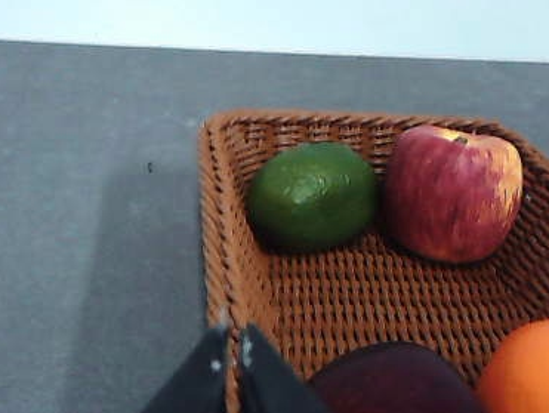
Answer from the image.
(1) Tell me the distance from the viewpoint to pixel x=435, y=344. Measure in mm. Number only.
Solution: 323
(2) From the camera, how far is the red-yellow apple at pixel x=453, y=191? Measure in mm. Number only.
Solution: 341
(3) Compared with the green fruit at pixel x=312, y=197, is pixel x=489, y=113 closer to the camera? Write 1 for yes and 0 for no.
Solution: 0
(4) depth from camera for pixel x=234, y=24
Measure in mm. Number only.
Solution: 720
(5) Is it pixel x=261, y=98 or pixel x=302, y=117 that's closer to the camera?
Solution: pixel x=302, y=117
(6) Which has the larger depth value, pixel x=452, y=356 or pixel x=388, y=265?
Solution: pixel x=388, y=265
